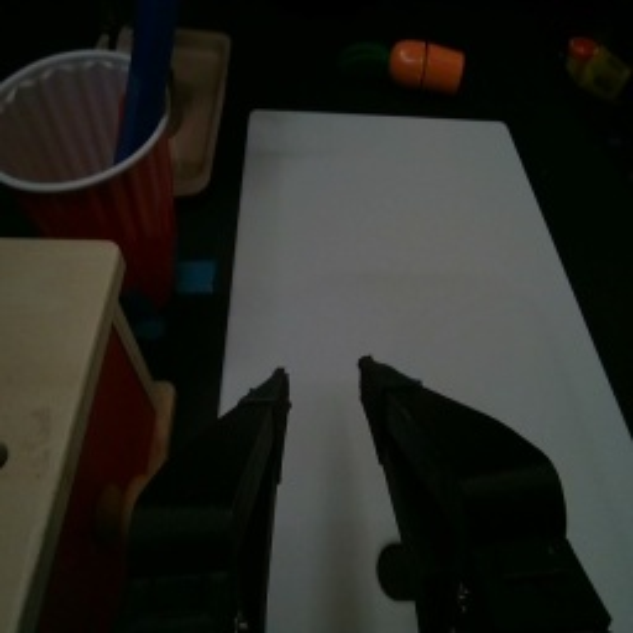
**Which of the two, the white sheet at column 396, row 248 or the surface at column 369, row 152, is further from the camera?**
the surface at column 369, row 152

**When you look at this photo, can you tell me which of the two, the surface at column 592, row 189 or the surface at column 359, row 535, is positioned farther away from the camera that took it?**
the surface at column 592, row 189

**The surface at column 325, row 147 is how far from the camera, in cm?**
roughly 36.4 centimeters

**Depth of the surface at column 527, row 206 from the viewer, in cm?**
roughly 34.5 centimeters

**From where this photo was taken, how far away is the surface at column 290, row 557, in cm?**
roughly 21.3 centimeters

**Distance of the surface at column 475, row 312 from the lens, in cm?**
roughly 29.1 centimeters

